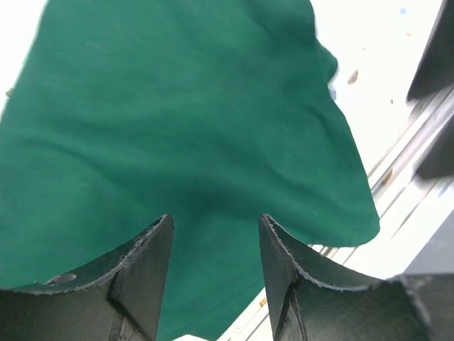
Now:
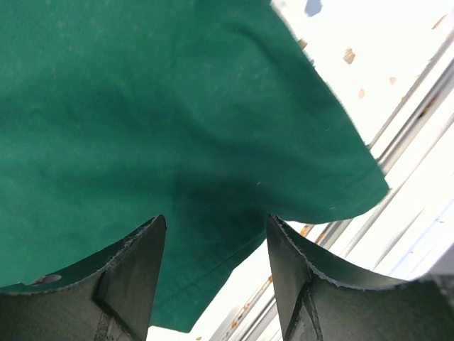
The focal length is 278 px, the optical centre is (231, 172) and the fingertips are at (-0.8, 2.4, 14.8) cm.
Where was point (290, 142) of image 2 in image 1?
[327, 188]
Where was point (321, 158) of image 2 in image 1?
[344, 202]
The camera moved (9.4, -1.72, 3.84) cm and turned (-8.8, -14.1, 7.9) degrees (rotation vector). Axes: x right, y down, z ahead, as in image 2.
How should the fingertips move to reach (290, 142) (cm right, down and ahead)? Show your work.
In image 1: (327, 188)
Lens distortion: small
With the camera's turn undone = (327, 188) rotated by (8.8, 14.1, -7.9) degrees = (412, 124)
Disparity in x = 412 − 290 = 122 px
Pixels from centre = 412 − 231 = 181 px
Depth = (focal length × move right − pixels from centre × move ahead) ÷ disparity = (278 × 9.4 − 181 × 3.84) ÷ 122 = (2613.2 − 695.04) ÷ 122 = 1918.16 ÷ 122 = 15.7 cm
Right of the camera = (x − centre x) × depth ÷ focal length = (290 − 231) × 15.7 ÷ 278 = 3.3 cm
Down from the camera = (y − centre y) × depth ÷ focal length = (142 − 172) × 15.7 ÷ 278 = -1.7 cm
Offset = (right, down, depth) − fingertips = (3.3, -1.7, 15.7) − (-0.8, 2.4, 14.8) = (4.1, -4.1, 0.9) cm
Would the fingertips close on that exact spot? no
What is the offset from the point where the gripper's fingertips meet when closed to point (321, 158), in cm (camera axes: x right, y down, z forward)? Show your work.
In image 1: (344, 202)
Lens distortion: small
With the camera's turn undone = (344, 202) rotated by (8.8, 14.1, -7.9) degrees = (435, 137)
Disparity in x = 435 − 321 = 114 px
Pixels from centre = 435 − 231 = 204 px
Depth = (focal length × move right − pixels from centre × move ahead) ÷ disparity = (278 × 9.4 − 204 × 3.84) ÷ 114 = (2613.2 − 783.36) ÷ 114 = 1829.84 ÷ 114 = 16.1 cm
Right of the camera = (x − centre x) × depth ÷ focal length = (321 − 231) × 16.1 ÷ 278 = 5.2 cm
Down from the camera = (y − centre y) × depth ÷ focal length = (158 − 172) × 16.1 ÷ 278 = -0.8 cm
Offset = (right, down, depth) − fingertips = (5.2, -0.8, 16.1) − (-0.8, 2.4, 14.8) = (6.0, -3.2, 1.3) cm
Would the fingertips close on that exact spot? no
